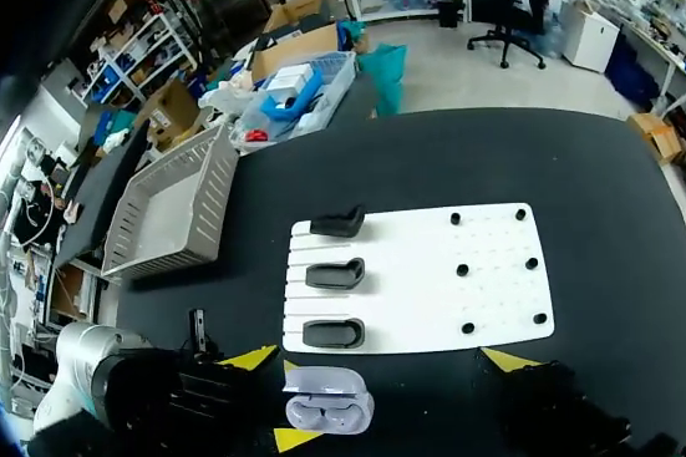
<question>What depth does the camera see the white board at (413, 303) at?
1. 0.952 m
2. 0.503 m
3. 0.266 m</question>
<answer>3</answer>
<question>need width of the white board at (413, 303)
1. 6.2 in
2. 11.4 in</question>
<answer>1</answer>
